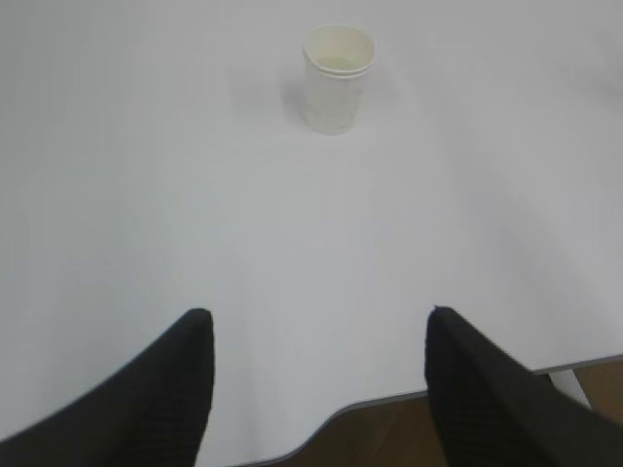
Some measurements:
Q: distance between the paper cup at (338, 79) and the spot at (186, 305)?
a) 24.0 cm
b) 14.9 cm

a

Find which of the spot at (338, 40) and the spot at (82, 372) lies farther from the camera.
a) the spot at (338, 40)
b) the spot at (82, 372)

a

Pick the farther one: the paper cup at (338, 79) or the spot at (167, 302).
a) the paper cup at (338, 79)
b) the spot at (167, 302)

a

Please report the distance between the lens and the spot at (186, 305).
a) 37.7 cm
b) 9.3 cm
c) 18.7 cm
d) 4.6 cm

a

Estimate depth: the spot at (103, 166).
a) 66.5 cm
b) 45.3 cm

b

